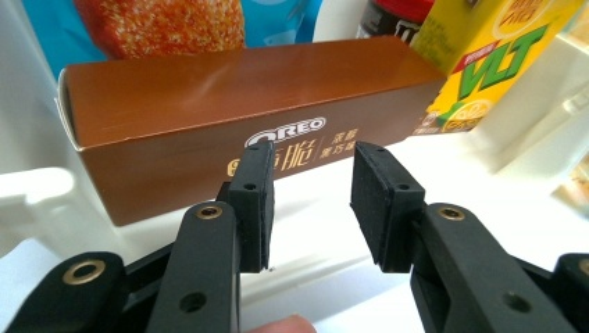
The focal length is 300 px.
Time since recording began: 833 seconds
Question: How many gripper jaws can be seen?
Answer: Two jaws

Question: How far does the spot at pixel (x=304, y=90) lie from the point of view of this shot?
Answer: 14.1 centimetres

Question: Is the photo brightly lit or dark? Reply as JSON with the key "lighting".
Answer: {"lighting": "bright"}

Question: distance camera the spot at pixel (x=432, y=271)
Answer: 7.0 centimetres

Question: The brown Oreo box located at (x=229, y=104) or the spot at pixel (x=350, y=35), farther from camera?
Answer: the spot at pixel (x=350, y=35)

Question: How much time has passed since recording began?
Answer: 833 seconds

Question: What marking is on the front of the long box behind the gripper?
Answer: It has a white-outlined OREO logo with gold-coloured characters beside and below it.

